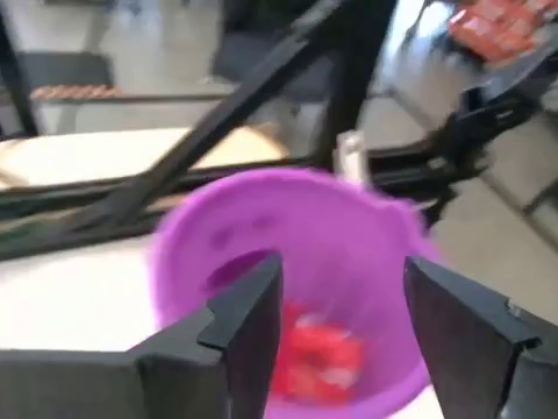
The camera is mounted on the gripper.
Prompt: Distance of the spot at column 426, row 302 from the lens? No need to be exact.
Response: roughly 9 centimeters

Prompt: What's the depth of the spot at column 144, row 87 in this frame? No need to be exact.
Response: roughly 208 centimeters

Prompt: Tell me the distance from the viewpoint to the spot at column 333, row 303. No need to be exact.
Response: roughly 30 centimeters

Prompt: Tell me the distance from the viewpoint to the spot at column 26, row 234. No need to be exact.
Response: roughly 34 centimeters

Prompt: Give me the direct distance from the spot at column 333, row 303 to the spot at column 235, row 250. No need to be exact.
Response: roughly 9 centimeters

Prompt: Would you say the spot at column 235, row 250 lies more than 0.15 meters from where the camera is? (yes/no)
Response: yes

